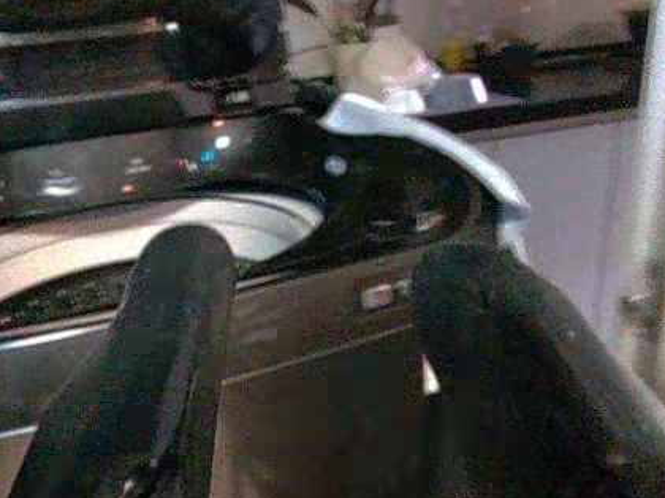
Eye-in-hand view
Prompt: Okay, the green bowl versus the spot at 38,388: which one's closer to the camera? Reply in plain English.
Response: I can't spot any green bowl.

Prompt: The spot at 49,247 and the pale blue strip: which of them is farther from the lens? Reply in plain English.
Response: The spot at 49,247, it's more distant.

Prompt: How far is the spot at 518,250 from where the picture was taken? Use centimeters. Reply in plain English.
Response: The depth is 43.5 cm.

